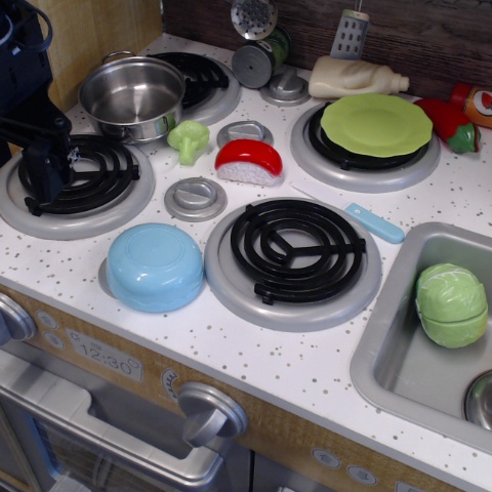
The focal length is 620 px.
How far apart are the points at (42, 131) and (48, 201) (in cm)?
5.7
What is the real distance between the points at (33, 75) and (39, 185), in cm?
6.5
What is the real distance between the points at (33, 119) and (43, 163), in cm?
2.6
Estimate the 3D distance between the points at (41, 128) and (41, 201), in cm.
6.3
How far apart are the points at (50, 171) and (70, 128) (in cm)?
3.6
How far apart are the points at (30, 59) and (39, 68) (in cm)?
1.0
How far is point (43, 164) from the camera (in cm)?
36.3
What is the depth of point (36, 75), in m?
0.36
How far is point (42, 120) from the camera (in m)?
0.35
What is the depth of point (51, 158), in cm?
36.7
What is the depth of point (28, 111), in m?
0.36
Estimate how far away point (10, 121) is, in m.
0.35
